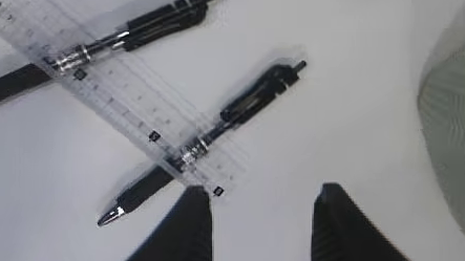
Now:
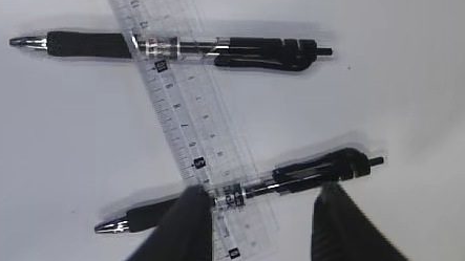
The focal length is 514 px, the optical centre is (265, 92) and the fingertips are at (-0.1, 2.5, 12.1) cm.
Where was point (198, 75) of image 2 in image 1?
[115, 67]
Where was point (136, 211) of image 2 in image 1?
[124, 196]
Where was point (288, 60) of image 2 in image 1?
[184, 19]
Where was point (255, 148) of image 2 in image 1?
[196, 101]
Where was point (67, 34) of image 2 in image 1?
out of view
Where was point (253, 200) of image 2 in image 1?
[214, 144]
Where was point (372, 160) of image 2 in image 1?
[296, 67]
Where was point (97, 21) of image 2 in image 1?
[6, 62]
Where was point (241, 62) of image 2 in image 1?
[146, 39]
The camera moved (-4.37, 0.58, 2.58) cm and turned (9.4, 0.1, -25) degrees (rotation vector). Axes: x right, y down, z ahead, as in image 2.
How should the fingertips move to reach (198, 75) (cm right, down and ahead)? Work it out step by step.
In image 1: (115, 67)
Lens distortion: small
Corrected for the turn = (115, 67) rotated by (-9.4, -0.1, 25) degrees = (121, 88)
Parallax in x = 121 - 198 = -77 px
Pixels from centre = 121 - 265 = -144 px
Depth = (focal length × move right - pixels from centre × move ahead) / parallax = (514 × (-4.37) - (-144) × 2.58) / (-77) = (-2246.18 - (-371.52)) / (-77) = -1874.66 / (-77) = 24.3 cm
Right of the camera = (x - centre x) × depth / focal length = (198 - 265) × 24.3 / 514 = -3.2 cm
Down from the camera = (y - centre y) × depth / focal length = (75 - 92) × 24.3 / 514 = -0.8 cm
Offset = (right, down, depth) - fingertips = (-3.2, -0.8, 24.3) - (-0.1, 2.5, 12.1) = (-3.1, -3.3, 12.2) cm
Between the fingers? no
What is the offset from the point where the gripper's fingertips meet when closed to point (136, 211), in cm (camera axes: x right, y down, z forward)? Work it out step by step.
In image 1: (124, 196)
Lens distortion: small
Corrected for the turn = (124, 196) rotated by (-9.4, -0.1, 25) degrees = (67, 211)
Parallax in x = 67 - 136 = -69 px
Pixels from centre = 67 - 265 = -198 px
Depth = (focal length × move right - pixels from centre × move ahead) / parallax = (514 × (-4.37) - (-198) × 2.58) / (-69) = (-2246.18 - (-510.84)) / (-69) = -1735.34 / (-69) = 25.1 cm
Right of the camera = (x - centre x) × depth / focal length = (136 - 265) × 25.1 / 514 = -6.3 cm
Down from the camera = (y - centre y) × depth / focal length = (211 - 92) × 25.1 / 514 = 5.8 cm
Offset = (right, down, depth) - fingertips = (-6.3, 5.8, 25.1) - (-0.1, 2.5, 12.1) = (-6.2, 3.3, 13.0) cm
Between the fingers? no
